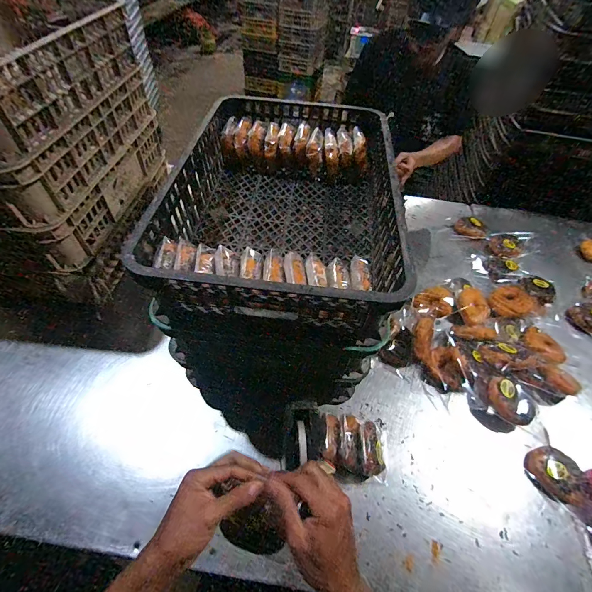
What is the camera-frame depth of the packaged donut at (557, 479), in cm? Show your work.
Edges: (529, 450), (584, 503)
True size parallel to the image plane ≈ 15.8 cm
Size in the image = √((584 - 529)² + (503 - 450)²) = 76 px
Focal length ≈ 310 px
Depth = focal length · true size / size in the image = 310 · 15.8 / 76 = 64.4 cm
